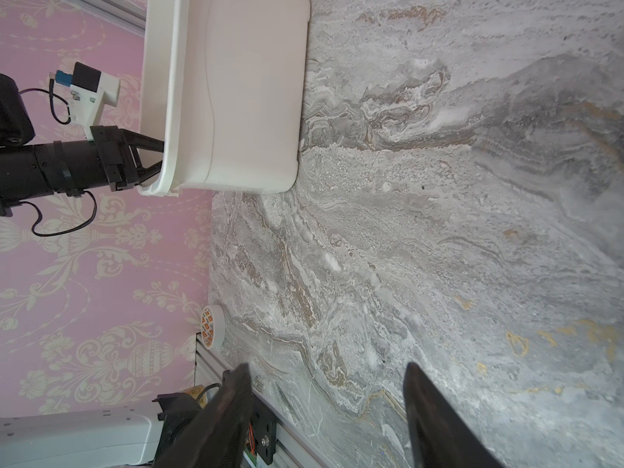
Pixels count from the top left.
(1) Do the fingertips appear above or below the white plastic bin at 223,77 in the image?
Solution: below
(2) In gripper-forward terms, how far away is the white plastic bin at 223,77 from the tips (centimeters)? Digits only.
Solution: 28.3
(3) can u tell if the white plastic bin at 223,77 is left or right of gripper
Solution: left
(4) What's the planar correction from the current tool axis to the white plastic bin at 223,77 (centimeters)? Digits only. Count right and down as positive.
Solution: -11.9, -10.0
